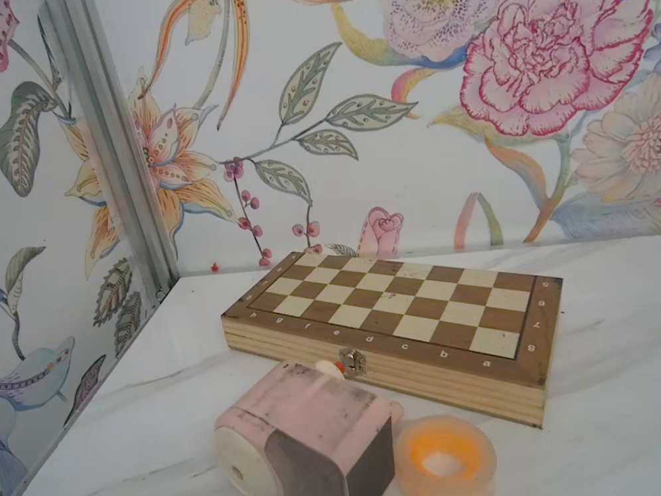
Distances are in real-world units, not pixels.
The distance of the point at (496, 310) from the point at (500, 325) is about 16 mm.
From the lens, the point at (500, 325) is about 306 mm away.
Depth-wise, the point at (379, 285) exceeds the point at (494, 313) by 52 mm.
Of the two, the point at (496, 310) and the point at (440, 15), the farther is the point at (440, 15).
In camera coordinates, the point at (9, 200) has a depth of 363 mm.
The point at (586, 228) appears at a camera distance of 500 mm.
